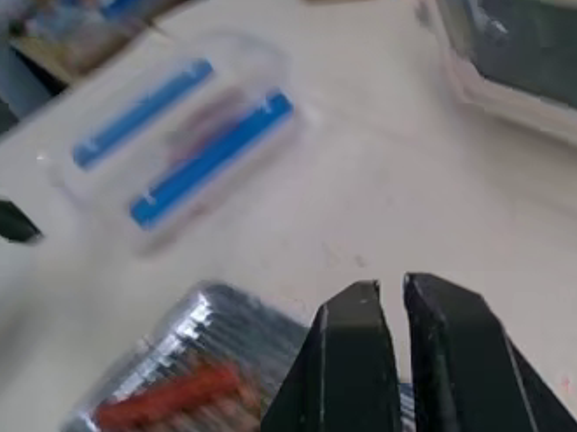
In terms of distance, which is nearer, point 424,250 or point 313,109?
point 424,250

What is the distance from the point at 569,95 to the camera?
416 millimetres

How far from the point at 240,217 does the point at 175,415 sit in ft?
0.624

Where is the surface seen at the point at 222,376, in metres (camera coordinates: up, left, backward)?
(-0.094, 0.038, -0.405)

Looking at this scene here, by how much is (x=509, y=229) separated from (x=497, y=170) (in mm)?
59

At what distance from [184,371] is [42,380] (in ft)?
0.426

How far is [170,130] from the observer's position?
670mm

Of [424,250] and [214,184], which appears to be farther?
[214,184]

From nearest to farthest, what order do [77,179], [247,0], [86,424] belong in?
1. [86,424]
2. [77,179]
3. [247,0]

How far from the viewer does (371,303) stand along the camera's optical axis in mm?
83

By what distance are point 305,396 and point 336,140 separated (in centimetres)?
51.7

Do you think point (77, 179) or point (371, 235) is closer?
point (371, 235)

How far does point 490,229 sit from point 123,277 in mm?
294

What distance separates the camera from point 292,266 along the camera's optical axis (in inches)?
19.20

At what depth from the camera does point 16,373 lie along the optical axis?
0.528 metres

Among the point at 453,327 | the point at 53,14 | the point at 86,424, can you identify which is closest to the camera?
the point at 453,327

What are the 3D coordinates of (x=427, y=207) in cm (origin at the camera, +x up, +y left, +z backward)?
(0.6, -9.7, -47.3)

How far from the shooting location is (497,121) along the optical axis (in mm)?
507

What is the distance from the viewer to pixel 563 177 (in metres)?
0.438

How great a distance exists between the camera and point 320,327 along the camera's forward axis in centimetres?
7.8

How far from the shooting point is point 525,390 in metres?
0.069

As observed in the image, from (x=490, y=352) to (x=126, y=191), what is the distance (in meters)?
0.612

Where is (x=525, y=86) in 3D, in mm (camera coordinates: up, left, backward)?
(86, -157, -444)
